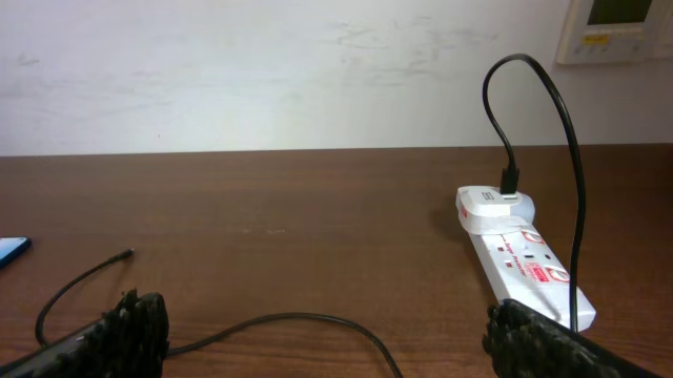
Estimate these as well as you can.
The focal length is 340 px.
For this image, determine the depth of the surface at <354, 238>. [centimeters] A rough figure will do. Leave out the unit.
40
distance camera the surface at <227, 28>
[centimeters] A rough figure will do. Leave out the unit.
53
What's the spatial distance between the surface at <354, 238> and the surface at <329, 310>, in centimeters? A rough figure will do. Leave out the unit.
11
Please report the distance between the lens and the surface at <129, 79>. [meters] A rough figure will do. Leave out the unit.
0.58
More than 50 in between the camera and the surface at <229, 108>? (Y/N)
N
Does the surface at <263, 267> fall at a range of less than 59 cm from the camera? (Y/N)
Y
